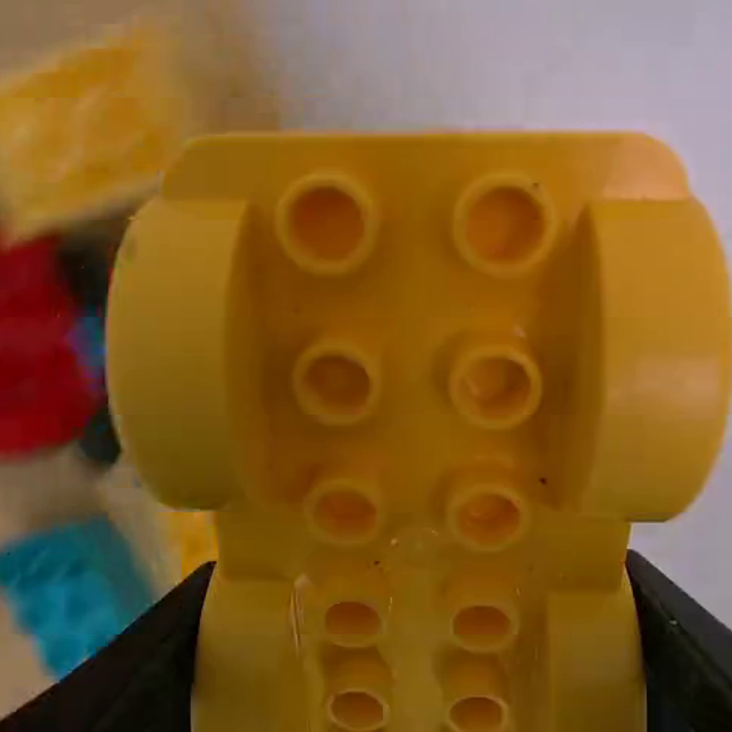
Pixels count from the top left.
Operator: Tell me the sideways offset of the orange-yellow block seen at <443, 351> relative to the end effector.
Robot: The lateral shift required before the jaws line up with the orange-yellow block seen at <443, 351> is 0.3 cm to the right.
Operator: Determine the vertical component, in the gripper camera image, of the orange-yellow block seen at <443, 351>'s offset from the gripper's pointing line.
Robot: Seen from the wrist camera, the orange-yellow block seen at <443, 351> sits off the gripper axis vertically, at 4.6 cm up.
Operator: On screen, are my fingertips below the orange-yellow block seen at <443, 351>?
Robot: Yes.
